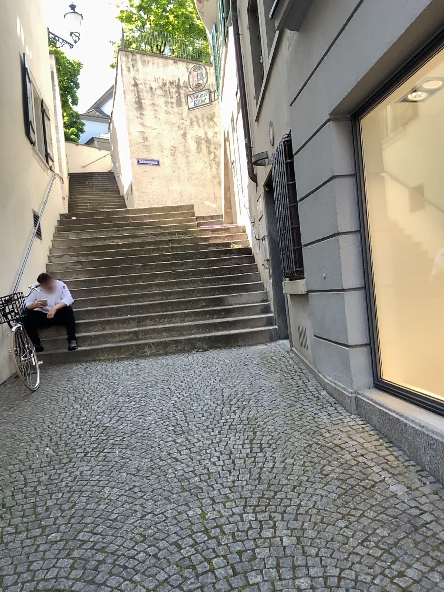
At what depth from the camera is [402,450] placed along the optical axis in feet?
9.20

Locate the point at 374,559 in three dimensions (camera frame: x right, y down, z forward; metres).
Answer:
(0.59, 1.03, 1.92)

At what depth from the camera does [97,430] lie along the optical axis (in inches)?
145

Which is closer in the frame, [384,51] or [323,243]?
[384,51]

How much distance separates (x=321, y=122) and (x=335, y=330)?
5.07 ft

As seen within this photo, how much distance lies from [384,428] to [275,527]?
1.14 meters

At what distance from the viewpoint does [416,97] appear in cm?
348

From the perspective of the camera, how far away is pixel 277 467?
2.79 metres

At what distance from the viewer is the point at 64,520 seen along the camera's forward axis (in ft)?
7.95

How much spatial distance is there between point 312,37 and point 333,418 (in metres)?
2.78

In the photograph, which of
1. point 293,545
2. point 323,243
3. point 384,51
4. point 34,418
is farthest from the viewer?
point 34,418

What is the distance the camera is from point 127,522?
2.35 m

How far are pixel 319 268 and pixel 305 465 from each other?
1.68 metres

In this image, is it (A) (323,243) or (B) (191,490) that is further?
(A) (323,243)

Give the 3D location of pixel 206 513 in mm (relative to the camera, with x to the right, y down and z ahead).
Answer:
(-82, 1050, 2369)

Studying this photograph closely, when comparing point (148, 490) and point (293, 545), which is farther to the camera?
point (148, 490)

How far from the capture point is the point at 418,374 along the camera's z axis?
3555 mm

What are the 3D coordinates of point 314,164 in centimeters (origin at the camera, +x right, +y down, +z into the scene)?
(72, -102, 386)

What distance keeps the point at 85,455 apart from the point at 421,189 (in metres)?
2.97

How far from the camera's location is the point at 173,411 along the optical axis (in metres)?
3.98

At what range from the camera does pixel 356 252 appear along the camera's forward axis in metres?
3.51

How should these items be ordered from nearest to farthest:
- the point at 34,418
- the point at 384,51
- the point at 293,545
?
the point at 293,545, the point at 384,51, the point at 34,418

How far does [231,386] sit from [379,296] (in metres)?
1.69
